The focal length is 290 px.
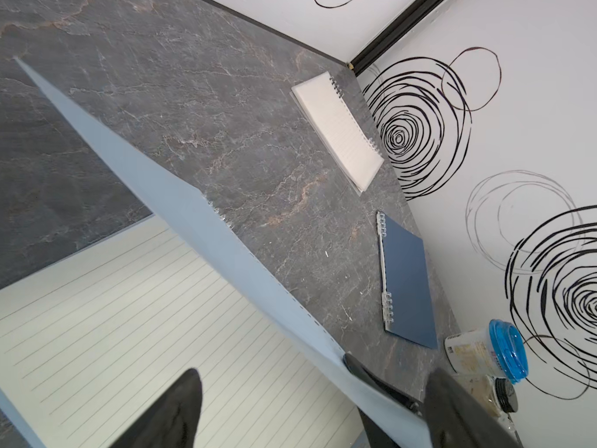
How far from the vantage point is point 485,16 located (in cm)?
56.7

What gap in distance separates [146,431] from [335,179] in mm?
457

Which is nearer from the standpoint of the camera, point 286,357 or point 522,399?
point 286,357

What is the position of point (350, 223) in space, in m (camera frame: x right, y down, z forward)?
(0.089, -0.001, 0.488)

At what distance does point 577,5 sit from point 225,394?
0.778m

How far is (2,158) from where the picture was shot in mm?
221

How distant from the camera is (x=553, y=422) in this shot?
0.586 metres

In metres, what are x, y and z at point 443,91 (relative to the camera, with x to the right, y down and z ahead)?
(0.331, -0.284, 0.639)

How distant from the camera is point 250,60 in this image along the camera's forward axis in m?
0.451

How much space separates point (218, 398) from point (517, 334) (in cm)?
52.2

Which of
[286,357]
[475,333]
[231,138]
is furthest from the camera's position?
[475,333]

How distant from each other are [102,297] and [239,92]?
0.293 m

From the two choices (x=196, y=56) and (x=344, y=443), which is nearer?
(x=344, y=443)

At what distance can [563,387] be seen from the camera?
0.566 meters

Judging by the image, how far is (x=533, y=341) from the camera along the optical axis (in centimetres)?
59.0

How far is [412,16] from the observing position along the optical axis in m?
0.638

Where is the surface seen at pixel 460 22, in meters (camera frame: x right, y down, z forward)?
(0.351, -0.409, 0.599)

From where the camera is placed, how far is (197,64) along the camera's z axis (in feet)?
1.226

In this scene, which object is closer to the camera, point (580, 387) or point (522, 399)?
point (580, 387)

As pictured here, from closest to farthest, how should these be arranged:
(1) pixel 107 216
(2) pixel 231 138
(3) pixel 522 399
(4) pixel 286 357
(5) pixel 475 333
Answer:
1. (1) pixel 107 216
2. (4) pixel 286 357
3. (2) pixel 231 138
4. (5) pixel 475 333
5. (3) pixel 522 399

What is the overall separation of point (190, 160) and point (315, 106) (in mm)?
288

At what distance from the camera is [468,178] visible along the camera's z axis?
2.065ft

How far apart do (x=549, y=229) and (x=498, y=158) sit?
6.33 inches
